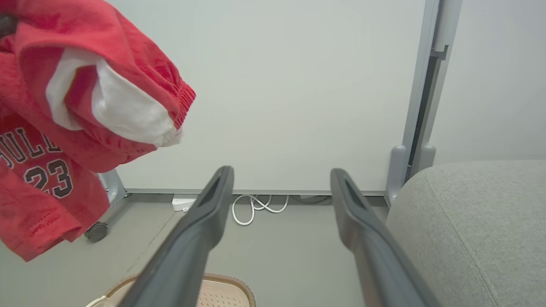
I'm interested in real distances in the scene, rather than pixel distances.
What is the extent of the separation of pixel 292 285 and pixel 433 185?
41.7cm

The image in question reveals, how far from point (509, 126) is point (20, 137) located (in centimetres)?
93.1

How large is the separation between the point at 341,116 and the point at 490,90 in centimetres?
37.8

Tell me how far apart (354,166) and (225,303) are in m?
0.506

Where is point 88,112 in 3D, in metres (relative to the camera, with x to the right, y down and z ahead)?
(-0.104, -0.023, 0.141)

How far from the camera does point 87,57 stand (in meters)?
0.127

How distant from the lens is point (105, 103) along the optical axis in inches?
5.15

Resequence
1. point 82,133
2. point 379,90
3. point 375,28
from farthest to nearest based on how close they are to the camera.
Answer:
point 379,90
point 375,28
point 82,133

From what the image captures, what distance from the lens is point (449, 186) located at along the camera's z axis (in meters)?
0.348

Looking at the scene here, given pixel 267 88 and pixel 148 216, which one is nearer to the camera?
pixel 267 88

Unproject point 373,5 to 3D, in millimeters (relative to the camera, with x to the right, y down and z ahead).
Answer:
(226, -334, 545)

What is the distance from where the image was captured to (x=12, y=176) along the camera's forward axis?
15.9 cm

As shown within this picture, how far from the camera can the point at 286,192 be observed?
825 mm

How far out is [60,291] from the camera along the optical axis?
25.38 inches

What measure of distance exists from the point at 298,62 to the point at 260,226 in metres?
0.507

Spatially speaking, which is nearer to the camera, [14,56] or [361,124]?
[14,56]

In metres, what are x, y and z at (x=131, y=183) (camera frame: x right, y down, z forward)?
(-0.515, 0.110, 0.908)

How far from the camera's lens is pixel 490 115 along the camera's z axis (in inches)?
24.13

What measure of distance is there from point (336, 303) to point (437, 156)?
1.639 feet

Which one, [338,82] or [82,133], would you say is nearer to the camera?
[82,133]

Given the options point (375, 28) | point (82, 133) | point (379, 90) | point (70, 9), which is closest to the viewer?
point (70, 9)

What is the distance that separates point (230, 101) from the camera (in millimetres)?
703

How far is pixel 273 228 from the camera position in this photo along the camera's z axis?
30.78 inches
